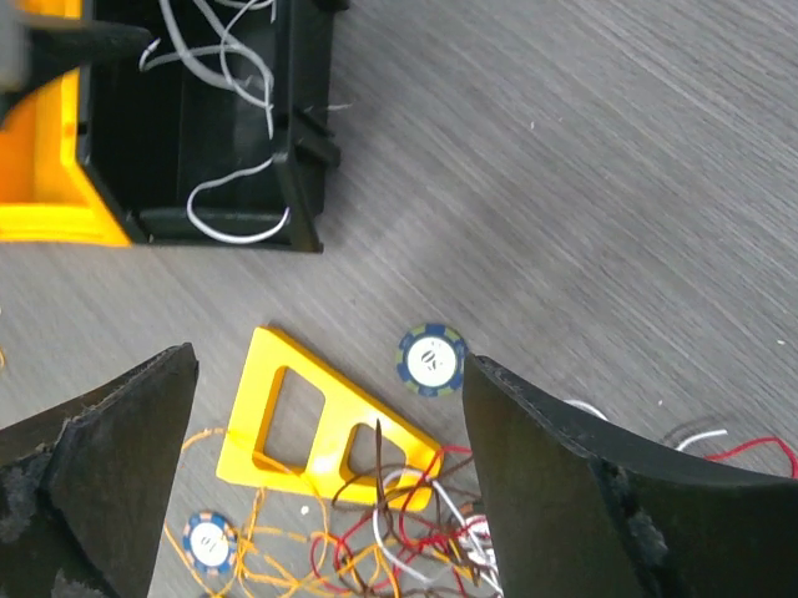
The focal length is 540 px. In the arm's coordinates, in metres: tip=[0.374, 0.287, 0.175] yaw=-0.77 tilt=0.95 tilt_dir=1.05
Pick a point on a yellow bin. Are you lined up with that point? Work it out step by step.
Yellow bin: at (5, 177)
Going straight down, the gripper lands at: (422, 338)
Error right in the picture ≈ -0.277 m
Error up in the picture ≈ 0.105 m
Picture right, in the arm's axes = (cos(yaw), sin(yaw)) = (cos(-0.77), sin(-0.77)) = (0.718, -0.696)
Picture up, in the arm's axes = (-sin(yaw), cos(yaw)) = (0.696, 0.718)
Move = error right × picture right + error up × picture up = -0.277 × (0.718, -0.696) + 0.105 × (0.696, 0.718) = (-0.126, 0.268) m
New position = tip + move = (0.374, 0.287) + (-0.126, 0.268) = (0.248, 0.555) m
Distance to move = √((-0.126)² + 0.268²) = 0.296 m
Lined up (within 0.02 m)? 0.296 ≥ 0.02, so no
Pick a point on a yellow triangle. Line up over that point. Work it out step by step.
Yellow triangle: at (354, 410)
Going straight down, the gripper lands at: (422, 338)
Error right in the picture ≈ -0.036 m
Error up in the picture ≈ -0.039 m
Picture right, in the arm's axes = (cos(yaw), sin(yaw)) = (cos(-0.77), sin(-0.77)) = (0.718, -0.696)
Picture up, in the arm's axes = (-sin(yaw), cos(yaw)) = (0.696, 0.718)
Move = error right × picture right + error up × picture up = -0.036 × (0.718, -0.696) + (-0.039) × (0.696, 0.718) = (-0.053, -0.003) m
New position = tip + move = (0.374, 0.287) + (-0.053, -0.003) = (0.321, 0.284) m
Distance to move = √((-0.053)² + (-0.003)²) = 0.053 m
Lined up before the move (within 0.02 m)? 0.053 ≥ 0.02, so no
